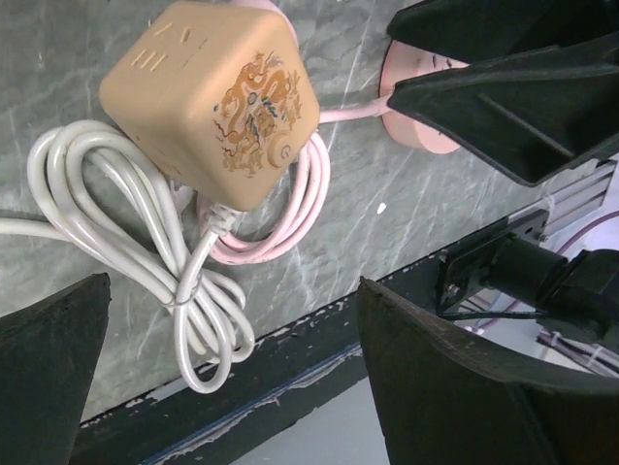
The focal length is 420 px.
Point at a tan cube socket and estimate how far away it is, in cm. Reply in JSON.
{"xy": [209, 97], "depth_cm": 13.0}
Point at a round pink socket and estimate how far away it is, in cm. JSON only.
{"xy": [411, 62], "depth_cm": 26.9}
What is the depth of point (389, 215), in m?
0.346
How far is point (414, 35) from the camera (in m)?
0.212
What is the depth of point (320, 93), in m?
0.259
